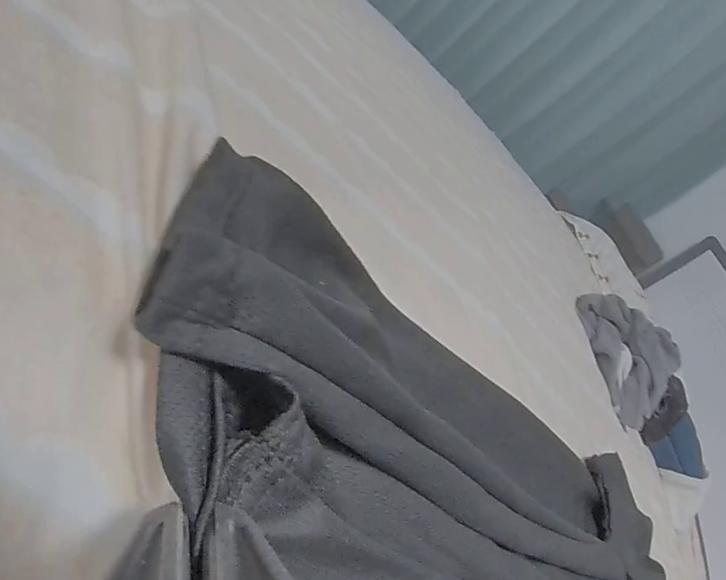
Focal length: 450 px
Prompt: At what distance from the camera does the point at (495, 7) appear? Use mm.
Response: Close to 1387 mm.

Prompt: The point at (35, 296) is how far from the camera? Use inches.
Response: It's roughly 3.5 in from the lens.

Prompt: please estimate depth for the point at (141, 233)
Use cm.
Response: It's about 12.8 cm away.

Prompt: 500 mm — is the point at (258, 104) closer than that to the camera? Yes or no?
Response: yes

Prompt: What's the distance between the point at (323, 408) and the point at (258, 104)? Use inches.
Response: Somewhere around 7.2 in.

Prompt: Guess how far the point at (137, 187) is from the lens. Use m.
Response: Its depth is about 0.136 m.

